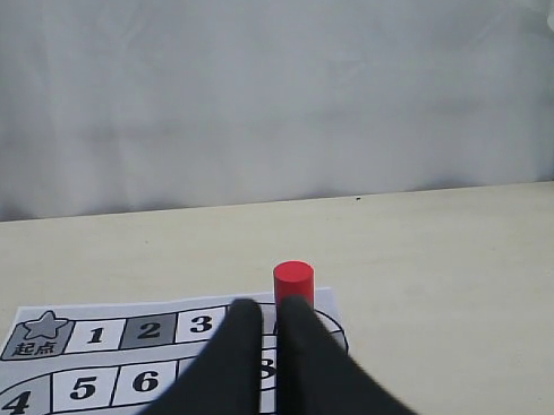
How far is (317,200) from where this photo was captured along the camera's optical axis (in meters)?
0.74

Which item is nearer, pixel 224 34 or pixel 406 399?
pixel 406 399

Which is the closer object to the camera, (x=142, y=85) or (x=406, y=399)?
(x=406, y=399)

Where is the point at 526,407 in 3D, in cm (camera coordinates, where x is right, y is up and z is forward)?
(17.4, -14.0, 40.3)

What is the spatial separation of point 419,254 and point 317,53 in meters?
0.26

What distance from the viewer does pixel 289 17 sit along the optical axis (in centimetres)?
63.3

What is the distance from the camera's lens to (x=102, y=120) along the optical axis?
670 millimetres

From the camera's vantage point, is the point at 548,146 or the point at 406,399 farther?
the point at 548,146

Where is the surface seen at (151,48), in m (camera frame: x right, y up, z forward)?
(-0.144, 0.183, 0.634)

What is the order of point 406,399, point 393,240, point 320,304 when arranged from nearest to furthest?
point 406,399 → point 320,304 → point 393,240

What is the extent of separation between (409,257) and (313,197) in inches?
7.36

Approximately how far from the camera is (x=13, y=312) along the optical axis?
53.2cm

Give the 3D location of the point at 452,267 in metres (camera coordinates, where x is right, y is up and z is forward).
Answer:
(0.177, -0.061, 0.575)

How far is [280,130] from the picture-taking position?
697 mm

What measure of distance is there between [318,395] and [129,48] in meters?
0.62

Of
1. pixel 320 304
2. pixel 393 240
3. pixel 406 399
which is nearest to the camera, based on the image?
pixel 406 399

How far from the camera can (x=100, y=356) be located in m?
0.47

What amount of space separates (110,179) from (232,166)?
0.16 metres

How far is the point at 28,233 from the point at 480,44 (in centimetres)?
59.2

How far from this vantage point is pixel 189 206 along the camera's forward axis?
73.7cm

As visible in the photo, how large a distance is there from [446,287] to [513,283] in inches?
2.49

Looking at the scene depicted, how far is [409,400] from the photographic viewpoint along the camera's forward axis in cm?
41.1

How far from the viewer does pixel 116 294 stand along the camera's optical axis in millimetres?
553
